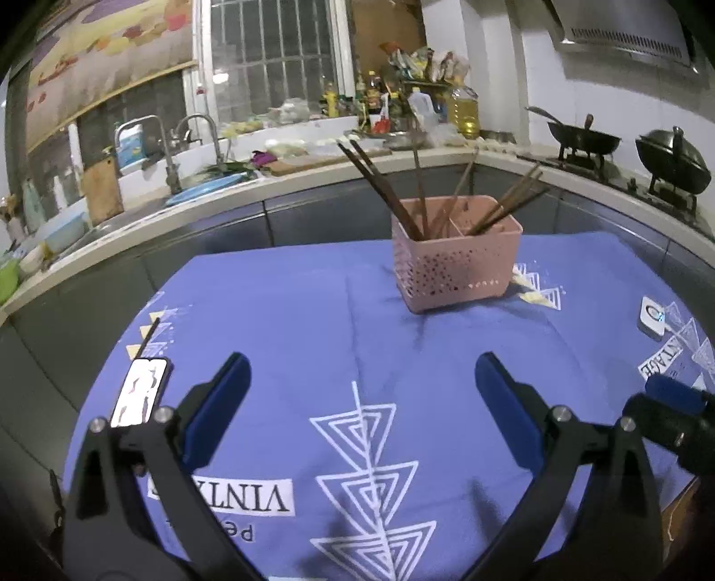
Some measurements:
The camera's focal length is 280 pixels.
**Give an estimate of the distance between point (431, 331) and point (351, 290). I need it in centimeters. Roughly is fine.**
roughly 14 cm

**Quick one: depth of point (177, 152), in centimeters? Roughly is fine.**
roughly 87 cm

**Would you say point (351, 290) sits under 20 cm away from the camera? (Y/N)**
N

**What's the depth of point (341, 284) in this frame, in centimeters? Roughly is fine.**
roughly 42 cm

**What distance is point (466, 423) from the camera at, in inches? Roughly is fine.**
roughly 9 in

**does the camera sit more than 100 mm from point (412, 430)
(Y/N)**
Y

